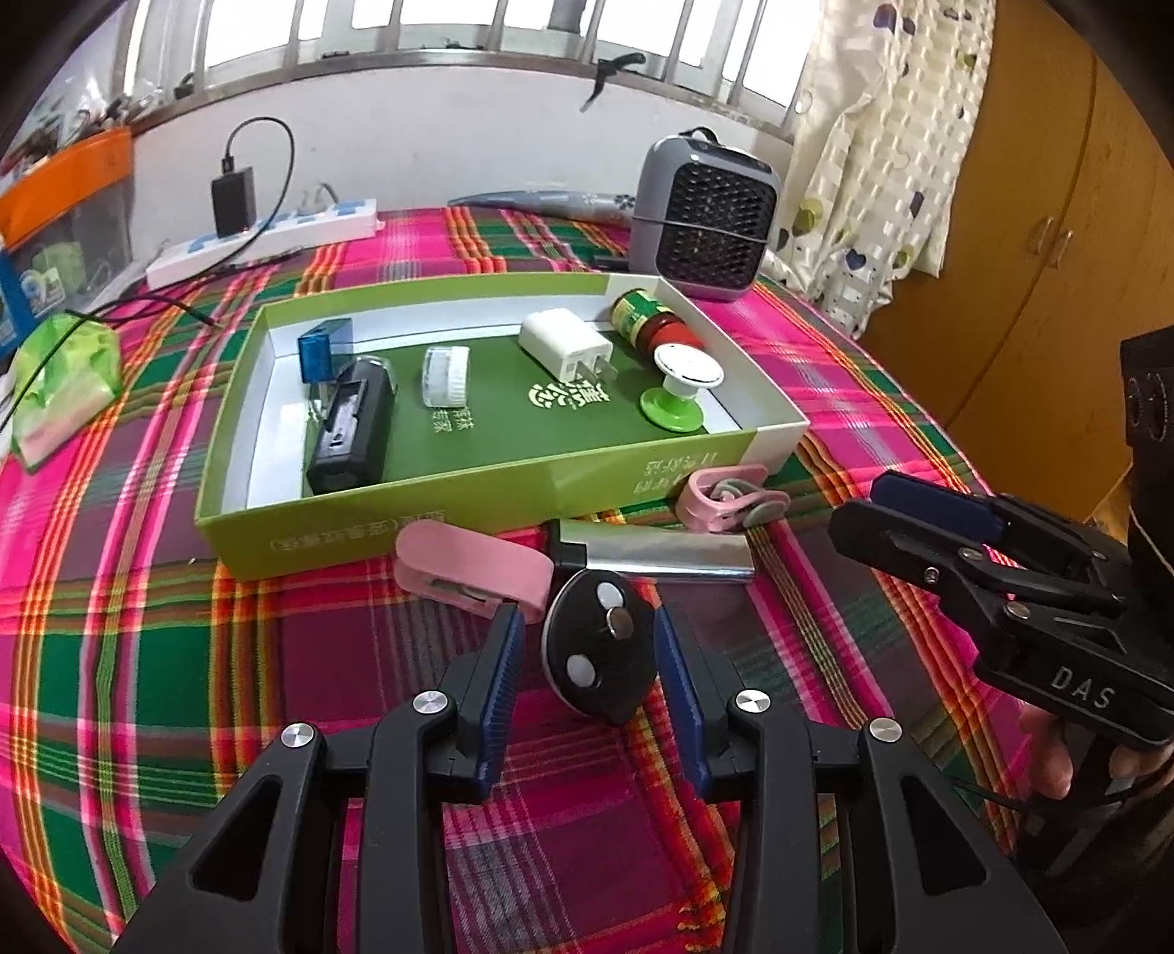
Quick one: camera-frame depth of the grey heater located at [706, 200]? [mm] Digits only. 272
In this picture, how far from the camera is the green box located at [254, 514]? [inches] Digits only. 4.1
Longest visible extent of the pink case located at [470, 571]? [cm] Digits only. 4.6
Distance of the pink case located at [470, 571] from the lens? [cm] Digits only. 12.3
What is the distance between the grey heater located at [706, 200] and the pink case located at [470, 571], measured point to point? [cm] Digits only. 30.7
